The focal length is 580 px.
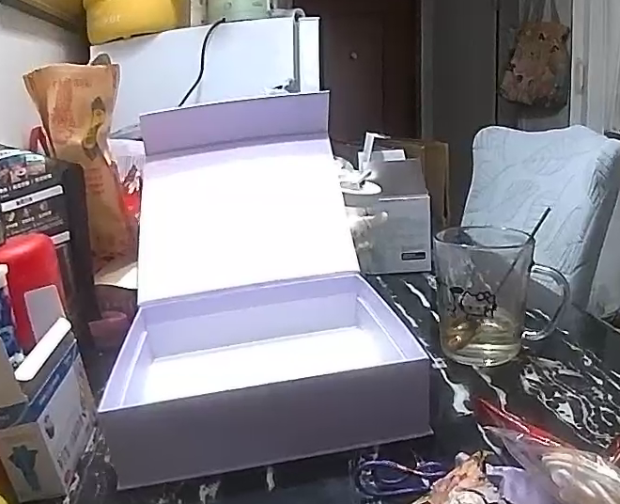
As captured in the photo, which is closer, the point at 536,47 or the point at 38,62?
the point at 38,62

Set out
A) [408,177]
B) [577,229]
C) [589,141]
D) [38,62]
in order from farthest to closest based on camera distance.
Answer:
1. [38,62]
2. [589,141]
3. [577,229]
4. [408,177]

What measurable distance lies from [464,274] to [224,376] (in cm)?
22.2

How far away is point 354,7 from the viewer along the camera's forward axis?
3.92 meters

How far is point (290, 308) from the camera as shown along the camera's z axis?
566 millimetres

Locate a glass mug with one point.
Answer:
(487,302)

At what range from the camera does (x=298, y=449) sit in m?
0.36

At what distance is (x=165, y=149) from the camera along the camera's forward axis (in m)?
0.68

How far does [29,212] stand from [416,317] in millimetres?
423

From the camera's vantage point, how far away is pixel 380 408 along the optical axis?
1.193ft

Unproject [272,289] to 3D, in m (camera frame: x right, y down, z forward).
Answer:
(-0.036, 0.035, 0.560)

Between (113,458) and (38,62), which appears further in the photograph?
(38,62)

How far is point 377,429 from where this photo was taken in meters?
0.37

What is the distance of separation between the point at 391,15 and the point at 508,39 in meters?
1.15

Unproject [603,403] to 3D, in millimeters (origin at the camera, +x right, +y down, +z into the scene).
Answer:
(223, 110, 389)

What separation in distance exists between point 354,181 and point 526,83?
2.00 metres

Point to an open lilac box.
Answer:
[261, 377]

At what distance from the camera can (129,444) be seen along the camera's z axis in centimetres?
34.4

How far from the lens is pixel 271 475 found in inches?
13.75
